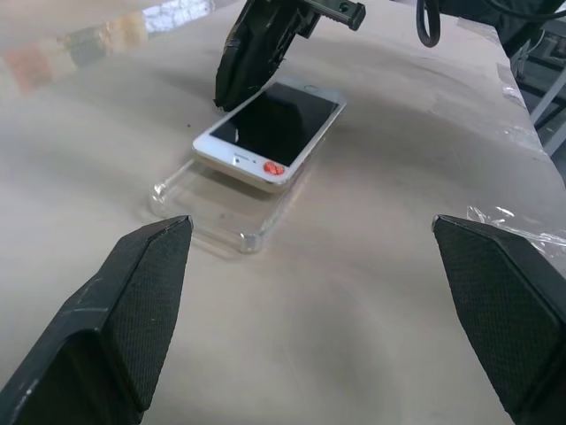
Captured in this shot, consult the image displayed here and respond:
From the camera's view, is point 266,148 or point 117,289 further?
point 266,148

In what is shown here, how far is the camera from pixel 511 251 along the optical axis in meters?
0.072

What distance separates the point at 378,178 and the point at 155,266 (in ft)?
0.501

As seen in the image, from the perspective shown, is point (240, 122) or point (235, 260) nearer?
point (235, 260)

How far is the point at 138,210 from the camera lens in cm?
15.6

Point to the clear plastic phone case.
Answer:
(212, 213)

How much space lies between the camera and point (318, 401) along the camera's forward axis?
105 mm

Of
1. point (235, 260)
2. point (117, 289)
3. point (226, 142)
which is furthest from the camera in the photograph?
point (226, 142)

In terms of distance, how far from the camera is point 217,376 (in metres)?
0.105

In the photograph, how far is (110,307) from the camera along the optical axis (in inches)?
2.30

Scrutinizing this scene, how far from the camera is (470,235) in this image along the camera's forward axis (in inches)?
3.24

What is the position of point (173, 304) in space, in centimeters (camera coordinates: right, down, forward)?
(-2.7, 2.2, 8.6)

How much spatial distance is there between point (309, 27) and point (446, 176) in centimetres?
13.2

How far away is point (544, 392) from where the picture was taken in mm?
60

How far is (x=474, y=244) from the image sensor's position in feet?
0.265

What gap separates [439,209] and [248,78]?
0.134 meters

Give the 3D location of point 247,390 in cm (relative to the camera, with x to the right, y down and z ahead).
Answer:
(-1.1, 5.3, 10.4)

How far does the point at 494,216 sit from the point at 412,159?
58 millimetres
